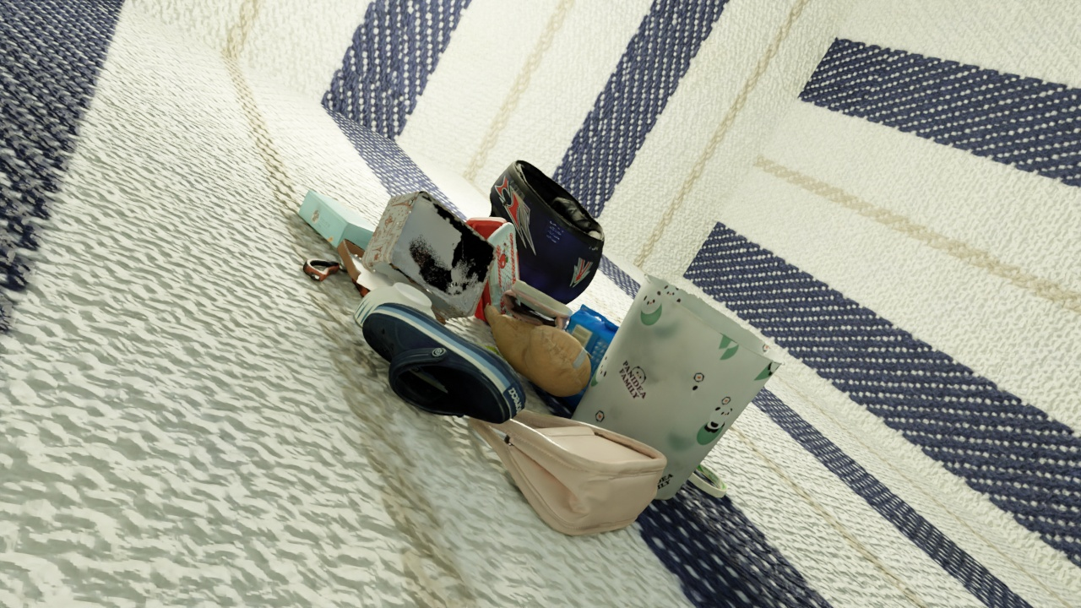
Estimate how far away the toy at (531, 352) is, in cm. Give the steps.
Opposite edges: (484, 312), (588, 382)
Physical span ~ 18.8 cm
Span in pixels = sqrt((588 - 484)**2 + (382 - 312)**2) = 125 px
Focal length ~ 770 px
Distance = focal length * physical span / span in pixels = 770 * 18.8 / 125 = 115.8 cm
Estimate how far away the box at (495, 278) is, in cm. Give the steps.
Opposite edges: (474, 217), (484, 322)
Physical span ~ 17.7 cm
Span in pixels = sqrt((484 - 474)**2 + (322 - 217)**2) = 105 px
Distance = focal length * physical span / span in pixels = 770 * 17.7 / 105 = 129.8 cm
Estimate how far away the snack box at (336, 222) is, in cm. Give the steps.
Opposite edges: (301, 204), (368, 242)
Physical span ~ 13.3 cm
Span in pixels = sqrt((368 - 301)**2 + (242 - 204)**2) = 77 px
Distance = focal length * physical span / span in pixels = 770 * 13.3 / 77 = 133.0 cm
